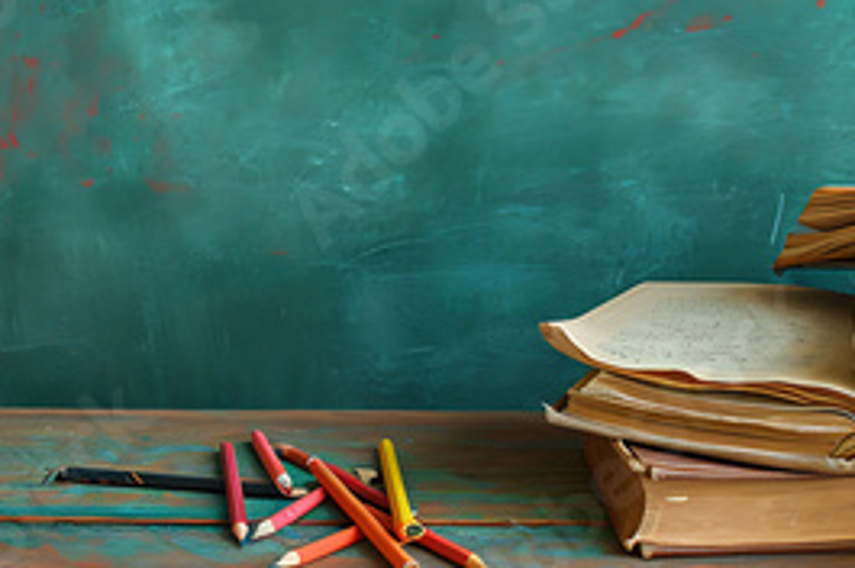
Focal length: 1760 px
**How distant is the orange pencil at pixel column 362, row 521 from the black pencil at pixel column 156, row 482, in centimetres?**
14.4 cm

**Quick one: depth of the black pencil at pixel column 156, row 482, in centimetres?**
101.6 cm

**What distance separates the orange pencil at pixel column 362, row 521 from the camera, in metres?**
0.945 m

